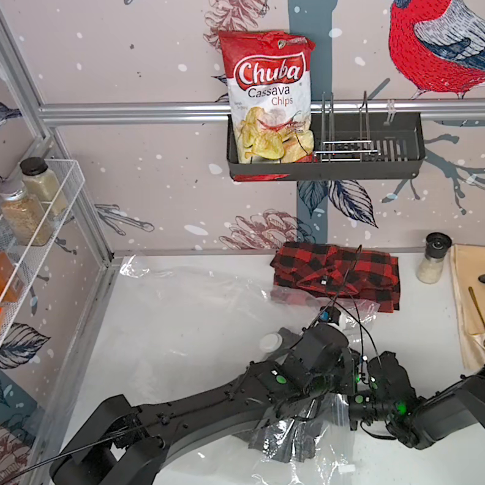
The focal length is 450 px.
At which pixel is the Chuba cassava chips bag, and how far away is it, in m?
(272, 95), 0.827 m
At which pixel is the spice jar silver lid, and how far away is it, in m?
(27, 217), 0.769 m
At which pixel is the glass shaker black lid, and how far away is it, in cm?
(432, 267), 113.7 cm
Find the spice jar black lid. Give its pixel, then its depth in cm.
(39, 180), 81.4 cm
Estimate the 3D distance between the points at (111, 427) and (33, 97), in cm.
79.1
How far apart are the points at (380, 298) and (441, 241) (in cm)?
20.5
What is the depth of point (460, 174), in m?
1.142
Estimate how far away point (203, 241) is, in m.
1.268
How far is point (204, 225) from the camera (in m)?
1.238
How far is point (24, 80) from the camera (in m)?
0.889
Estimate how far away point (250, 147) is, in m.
0.879
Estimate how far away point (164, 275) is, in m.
1.148
